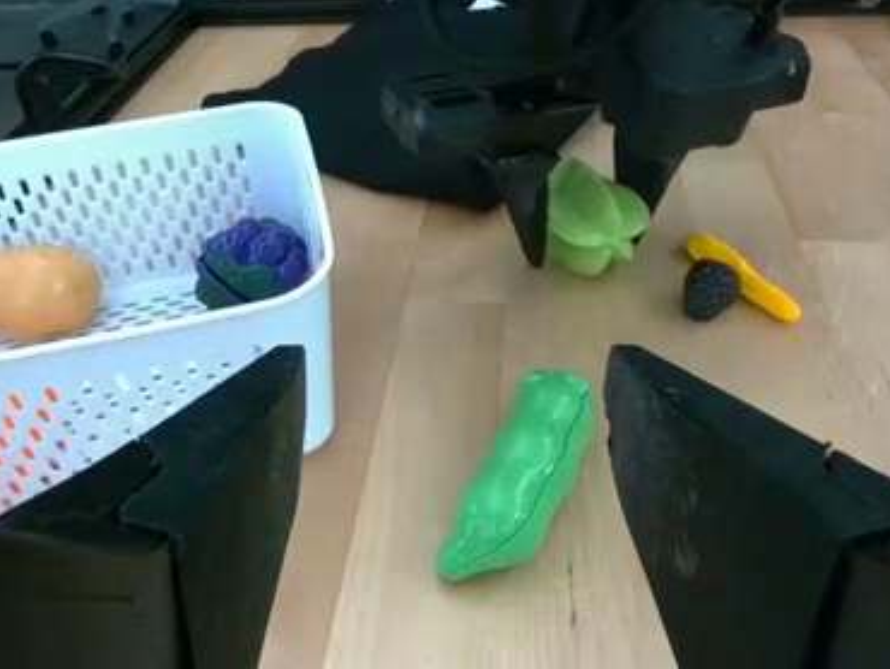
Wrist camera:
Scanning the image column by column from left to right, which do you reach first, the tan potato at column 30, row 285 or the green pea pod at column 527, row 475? the tan potato
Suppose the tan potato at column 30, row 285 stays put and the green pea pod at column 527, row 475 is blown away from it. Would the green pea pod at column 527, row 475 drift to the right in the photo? yes
